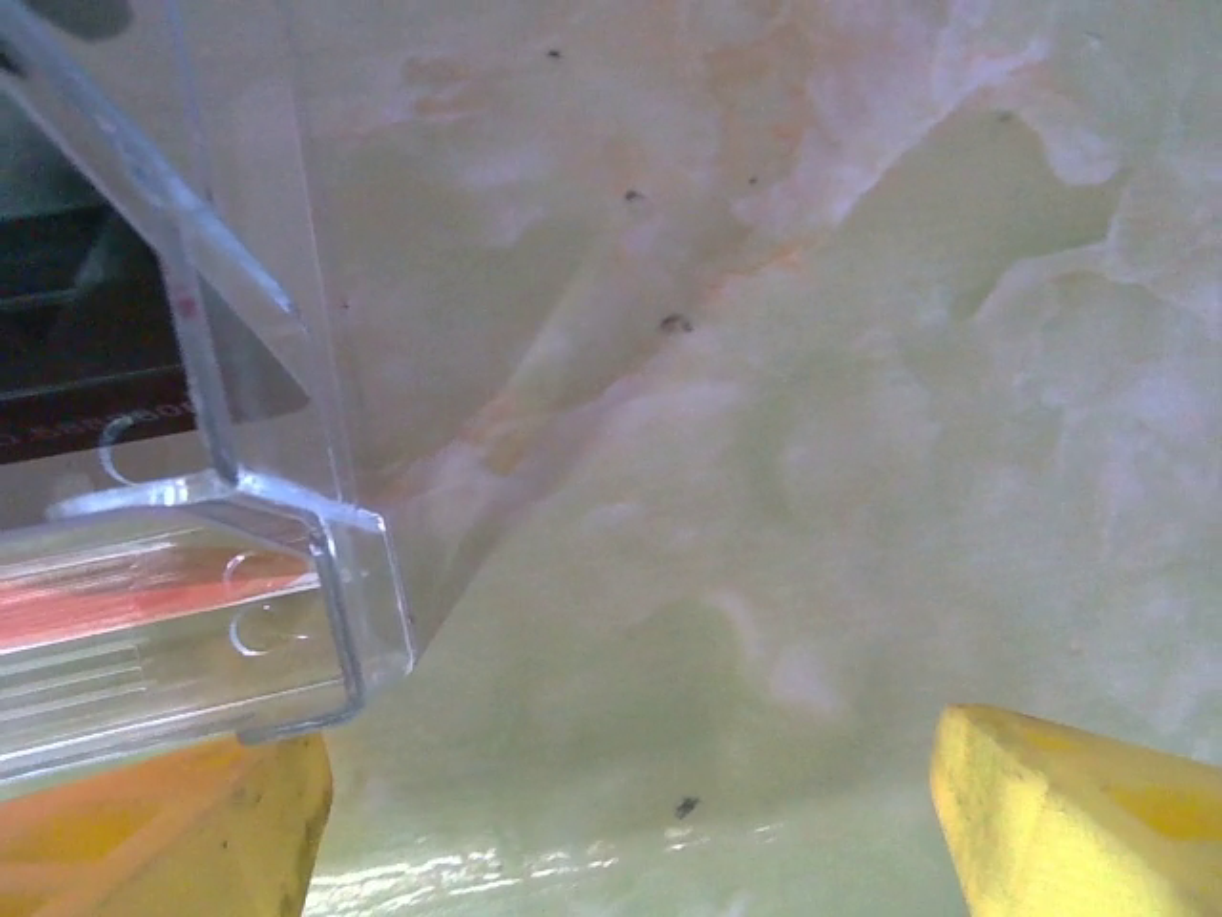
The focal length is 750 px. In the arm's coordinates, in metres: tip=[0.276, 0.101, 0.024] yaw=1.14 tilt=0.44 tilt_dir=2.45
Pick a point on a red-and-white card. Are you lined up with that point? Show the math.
Red-and-white card: pixel (134, 593)
Going straight down, the gripper lands at: (616, 708)
Offset right in the picture ≈ -0.064 m
Offset up in the picture ≈ 0.021 m
Picture right, in the arm's axes = (cos(yaw), sin(yaw)) = (cos(1.14), sin(1.14)) = (0.418, 0.909)
Picture up, in the arm's axes = (-sin(yaw), cos(yaw)) = (-0.909, 0.418)
Move = offset right × picture right + offset up × picture up = -0.064 × (0.418, 0.909) + 0.021 × (-0.909, 0.418) = (-0.046, -0.049) m
Target = tip + move = (0.276, 0.101) + (-0.046, -0.049) = (0.230, 0.052) m
Length of the move = √((-0.046)² + (-0.049)²) = 0.067 m
Lined up (within 0.02 m)? 0.067 ≥ 0.02, so no
